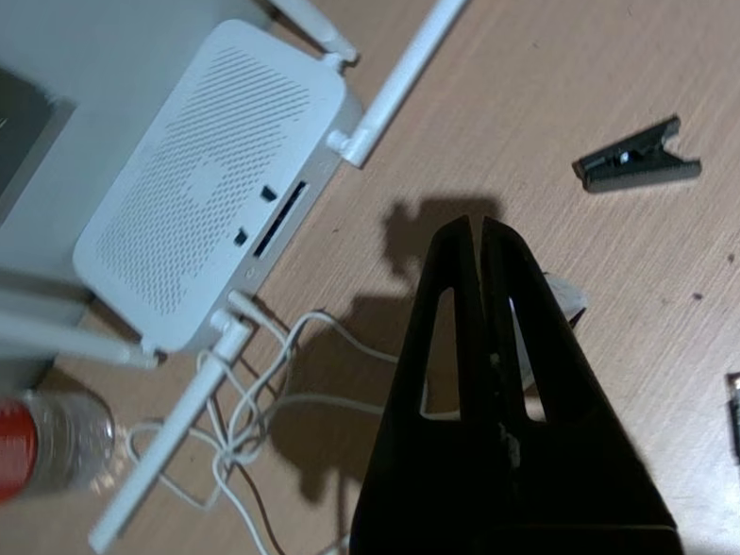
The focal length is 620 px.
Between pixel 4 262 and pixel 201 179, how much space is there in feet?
0.422

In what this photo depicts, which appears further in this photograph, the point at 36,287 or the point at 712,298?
the point at 36,287

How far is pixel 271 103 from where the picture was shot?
0.418 m

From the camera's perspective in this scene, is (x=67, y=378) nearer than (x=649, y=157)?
No

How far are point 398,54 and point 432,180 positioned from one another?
102 mm

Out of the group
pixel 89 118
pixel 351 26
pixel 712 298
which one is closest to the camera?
pixel 712 298

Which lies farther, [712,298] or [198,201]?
[198,201]

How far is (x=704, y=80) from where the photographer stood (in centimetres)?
33.8

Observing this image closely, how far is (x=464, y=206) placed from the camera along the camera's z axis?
1.268 ft

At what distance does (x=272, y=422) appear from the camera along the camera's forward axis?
408 millimetres

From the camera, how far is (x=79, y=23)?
1.121 ft

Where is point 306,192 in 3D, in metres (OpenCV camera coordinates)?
(-0.041, -0.058, 0.415)

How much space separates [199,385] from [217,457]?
4.9cm

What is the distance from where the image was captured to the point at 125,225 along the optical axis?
434 millimetres

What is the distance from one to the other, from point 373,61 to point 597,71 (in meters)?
0.159

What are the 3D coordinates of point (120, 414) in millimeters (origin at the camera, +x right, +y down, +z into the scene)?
(-178, 99, 459)

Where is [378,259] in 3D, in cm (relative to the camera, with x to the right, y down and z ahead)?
(0.7, -1.2, 40.5)

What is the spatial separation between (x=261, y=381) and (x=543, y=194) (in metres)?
0.219

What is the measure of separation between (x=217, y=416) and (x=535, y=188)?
259mm

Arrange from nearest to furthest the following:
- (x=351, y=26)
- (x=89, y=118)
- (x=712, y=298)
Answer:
(x=712, y=298) < (x=89, y=118) < (x=351, y=26)

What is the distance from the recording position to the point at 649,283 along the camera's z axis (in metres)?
0.328

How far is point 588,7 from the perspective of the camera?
1.243 ft

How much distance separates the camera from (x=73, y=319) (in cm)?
46.0
